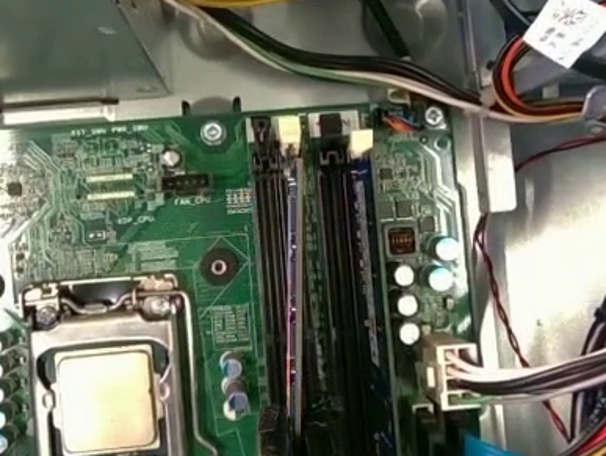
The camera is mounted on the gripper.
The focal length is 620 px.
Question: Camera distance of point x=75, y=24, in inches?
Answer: 4.9 in

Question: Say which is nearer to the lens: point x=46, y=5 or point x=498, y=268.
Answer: point x=46, y=5

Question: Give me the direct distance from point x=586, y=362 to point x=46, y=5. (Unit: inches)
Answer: 5.9 in

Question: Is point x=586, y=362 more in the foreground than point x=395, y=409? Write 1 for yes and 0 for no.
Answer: 1

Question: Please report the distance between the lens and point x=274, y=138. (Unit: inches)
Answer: 7.7 in

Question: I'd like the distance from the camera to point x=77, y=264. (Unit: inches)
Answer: 7.7 in

